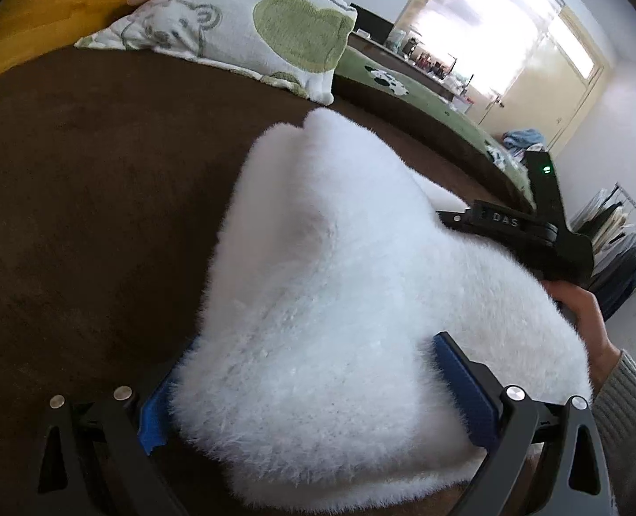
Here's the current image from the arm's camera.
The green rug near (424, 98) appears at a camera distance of 598 millimeters.
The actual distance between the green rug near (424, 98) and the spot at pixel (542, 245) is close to 626 millimeters.
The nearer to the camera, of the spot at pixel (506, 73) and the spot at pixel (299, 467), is the spot at pixel (299, 467).
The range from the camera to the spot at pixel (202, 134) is 235 millimeters.
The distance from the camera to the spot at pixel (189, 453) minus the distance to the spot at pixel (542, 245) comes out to -71 millimeters.
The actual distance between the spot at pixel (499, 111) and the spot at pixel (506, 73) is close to 365 millimeters.
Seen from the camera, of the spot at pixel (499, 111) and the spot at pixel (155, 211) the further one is the spot at pixel (499, 111).
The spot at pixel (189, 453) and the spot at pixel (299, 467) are 52 millimeters apart.
